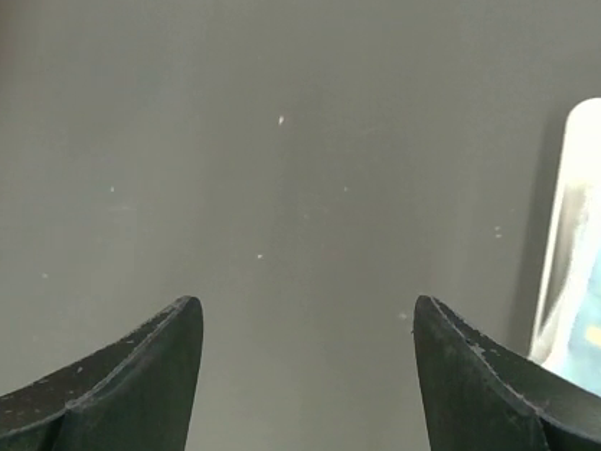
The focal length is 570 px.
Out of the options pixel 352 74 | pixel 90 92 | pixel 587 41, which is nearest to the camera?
pixel 587 41

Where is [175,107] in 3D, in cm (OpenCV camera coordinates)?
(-10.4, -9.8, 47.3)

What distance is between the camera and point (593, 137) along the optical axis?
0.32 metres

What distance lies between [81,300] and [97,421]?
41.6 cm

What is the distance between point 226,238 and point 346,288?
0.10m

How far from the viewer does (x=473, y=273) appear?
1.206ft

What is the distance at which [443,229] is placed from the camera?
1.247 feet

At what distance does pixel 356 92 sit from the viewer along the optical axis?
422 millimetres

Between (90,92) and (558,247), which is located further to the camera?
(90,92)

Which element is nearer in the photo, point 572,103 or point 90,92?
point 572,103

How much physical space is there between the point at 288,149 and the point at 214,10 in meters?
0.15

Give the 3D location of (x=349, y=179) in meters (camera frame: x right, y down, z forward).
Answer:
(0.036, -0.033, 0.410)

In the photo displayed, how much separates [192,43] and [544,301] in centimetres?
34.5

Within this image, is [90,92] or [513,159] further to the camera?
[90,92]

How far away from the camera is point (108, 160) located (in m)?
0.48

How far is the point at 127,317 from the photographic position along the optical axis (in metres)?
0.45

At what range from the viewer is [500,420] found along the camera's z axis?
0.266ft

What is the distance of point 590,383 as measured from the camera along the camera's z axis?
0.28 metres

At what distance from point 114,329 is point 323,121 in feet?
0.76

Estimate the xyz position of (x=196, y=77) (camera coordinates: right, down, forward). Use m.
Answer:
(-0.086, -0.123, 0.472)

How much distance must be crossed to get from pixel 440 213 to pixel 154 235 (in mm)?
224

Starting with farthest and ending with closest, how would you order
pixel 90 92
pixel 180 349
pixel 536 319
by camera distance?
pixel 90 92 → pixel 536 319 → pixel 180 349

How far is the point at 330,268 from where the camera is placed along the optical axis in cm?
40.1
